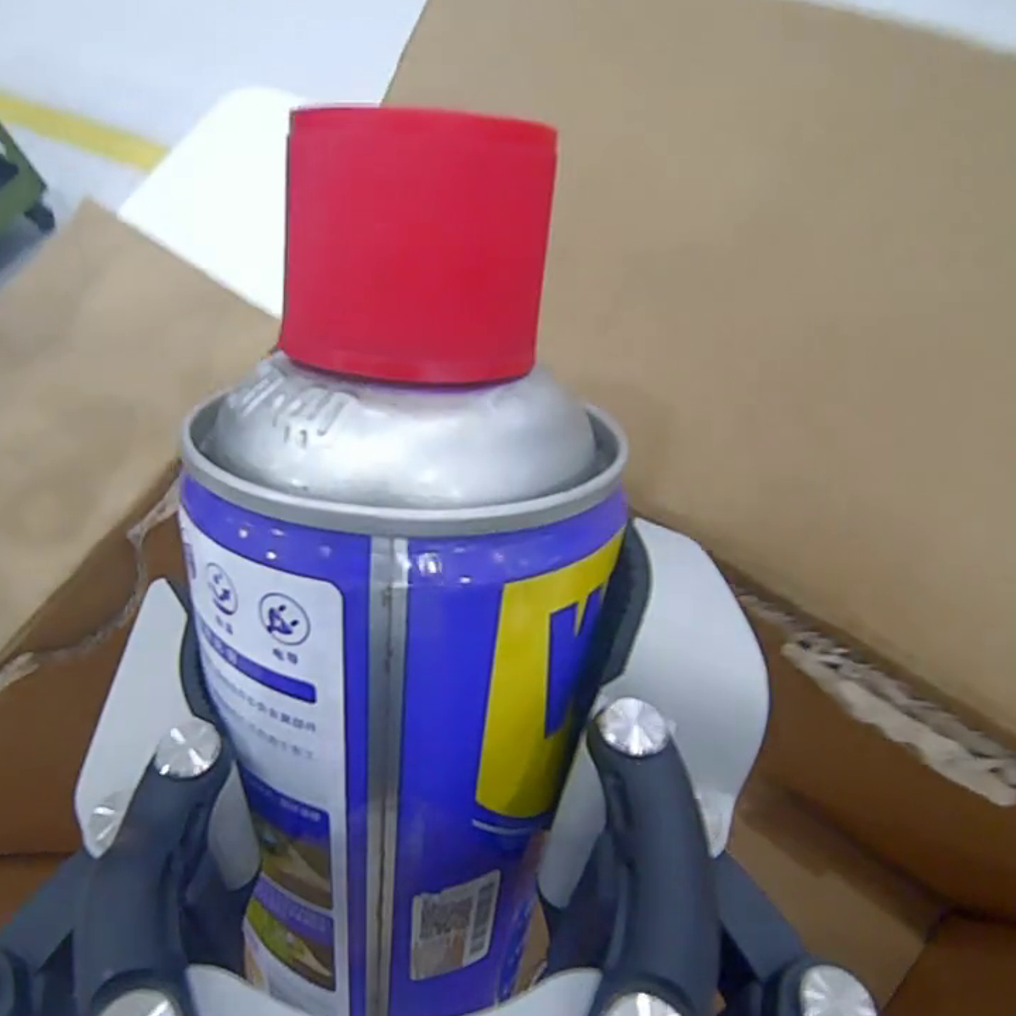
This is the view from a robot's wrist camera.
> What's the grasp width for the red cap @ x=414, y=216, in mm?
31
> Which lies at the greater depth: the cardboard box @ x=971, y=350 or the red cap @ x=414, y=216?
cardboard box
